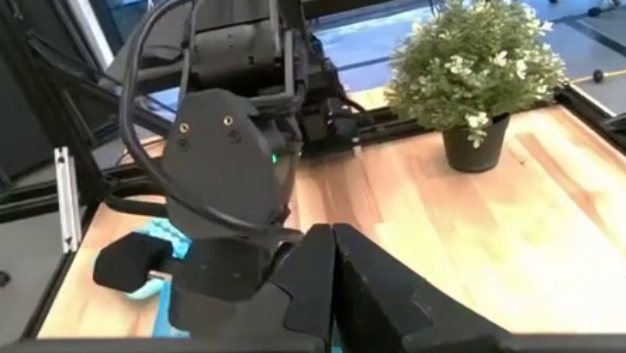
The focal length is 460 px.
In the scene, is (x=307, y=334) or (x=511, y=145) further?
(x=511, y=145)

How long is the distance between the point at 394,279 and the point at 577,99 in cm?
69.5

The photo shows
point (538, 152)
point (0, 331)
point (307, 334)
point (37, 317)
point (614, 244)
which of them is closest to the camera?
point (307, 334)

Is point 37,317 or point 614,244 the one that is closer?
point 614,244

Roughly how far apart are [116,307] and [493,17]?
52.0 centimetres

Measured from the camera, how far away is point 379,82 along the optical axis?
2.701 meters

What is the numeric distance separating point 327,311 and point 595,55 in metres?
2.987

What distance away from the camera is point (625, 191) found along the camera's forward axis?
51.5 cm

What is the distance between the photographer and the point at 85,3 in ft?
10.021

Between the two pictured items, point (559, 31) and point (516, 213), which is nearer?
point (516, 213)

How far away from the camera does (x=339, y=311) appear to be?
90 mm

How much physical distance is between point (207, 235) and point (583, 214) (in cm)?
43.6

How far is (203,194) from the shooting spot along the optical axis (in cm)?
22.6

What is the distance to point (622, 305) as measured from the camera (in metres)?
0.408

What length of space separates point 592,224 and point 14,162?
304.1cm

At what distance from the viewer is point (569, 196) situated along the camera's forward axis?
20.66 inches

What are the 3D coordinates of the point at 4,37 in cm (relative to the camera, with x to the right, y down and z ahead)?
(-38.2, -17.3, 53.8)

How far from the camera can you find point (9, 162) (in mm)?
2649

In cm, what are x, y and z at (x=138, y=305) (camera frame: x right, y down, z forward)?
(-19.7, 14.5, 50.5)

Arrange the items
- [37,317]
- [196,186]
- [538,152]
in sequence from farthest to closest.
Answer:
[538,152] > [37,317] > [196,186]

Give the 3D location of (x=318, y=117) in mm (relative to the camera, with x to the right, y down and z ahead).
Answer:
(7, -85, 653)

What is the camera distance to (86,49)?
3030 mm

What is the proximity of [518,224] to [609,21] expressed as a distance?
9.813 feet
